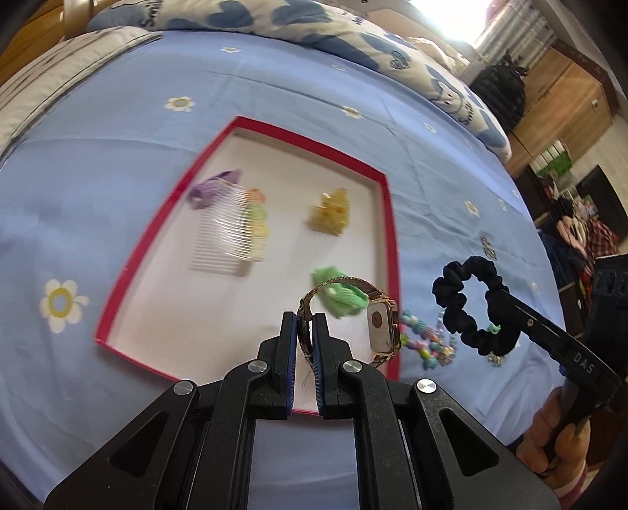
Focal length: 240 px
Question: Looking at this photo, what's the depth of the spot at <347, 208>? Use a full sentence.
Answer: The camera is separated from the spot at <347, 208> by 232 millimetres.

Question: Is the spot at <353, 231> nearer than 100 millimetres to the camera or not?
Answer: No

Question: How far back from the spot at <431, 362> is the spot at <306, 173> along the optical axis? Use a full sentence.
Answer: The extra depth of the spot at <306, 173> over the spot at <431, 362> is 69 millimetres.

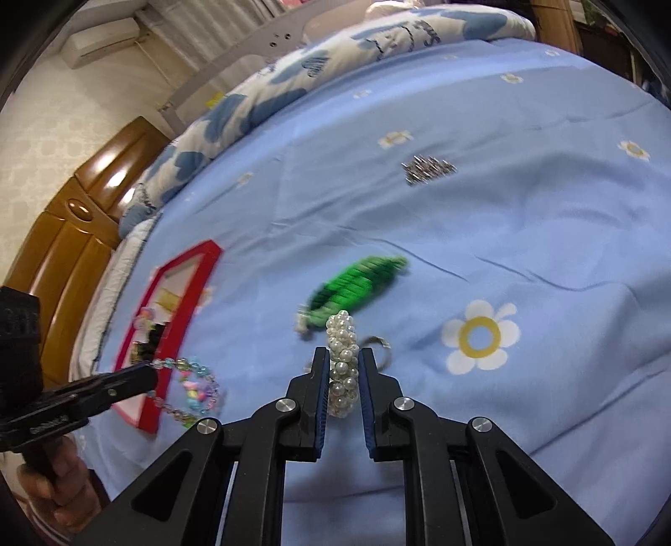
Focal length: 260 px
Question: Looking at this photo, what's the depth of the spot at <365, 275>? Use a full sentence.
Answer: The camera is separated from the spot at <365, 275> by 184 millimetres.

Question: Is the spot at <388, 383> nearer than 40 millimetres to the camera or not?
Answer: No

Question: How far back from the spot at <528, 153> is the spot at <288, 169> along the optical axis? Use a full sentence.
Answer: The extra depth of the spot at <288, 169> over the spot at <528, 153> is 214 millimetres.

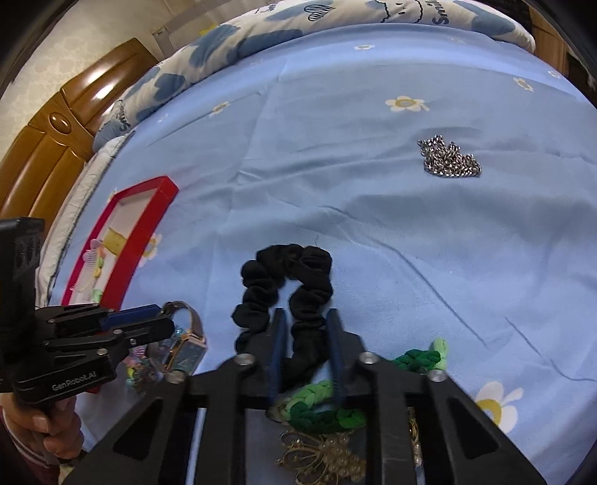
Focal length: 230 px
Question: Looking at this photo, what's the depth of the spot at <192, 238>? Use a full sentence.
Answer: The camera is separated from the spot at <192, 238> by 198 millimetres.

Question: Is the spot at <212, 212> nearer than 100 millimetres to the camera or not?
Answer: No

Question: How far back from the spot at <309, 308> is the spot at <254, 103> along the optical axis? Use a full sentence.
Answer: The extra depth of the spot at <254, 103> over the spot at <309, 308> is 188 millimetres.

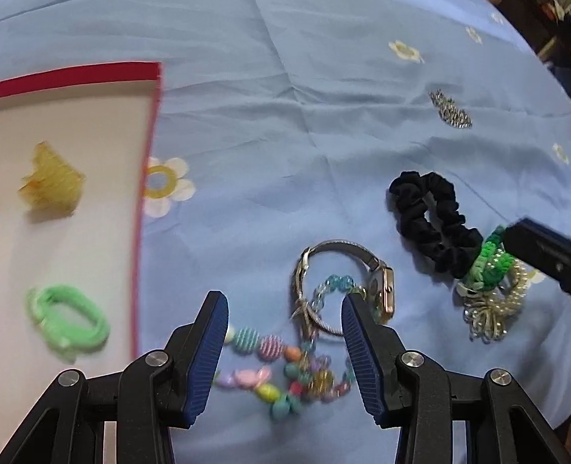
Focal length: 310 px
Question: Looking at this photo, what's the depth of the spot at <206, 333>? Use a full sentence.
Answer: The camera is separated from the spot at <206, 333> by 96 millimetres.

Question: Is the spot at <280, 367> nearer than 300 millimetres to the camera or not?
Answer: Yes

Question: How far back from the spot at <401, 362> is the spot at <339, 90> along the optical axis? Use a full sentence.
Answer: The extra depth of the spot at <339, 90> over the spot at <401, 362> is 183 millimetres.

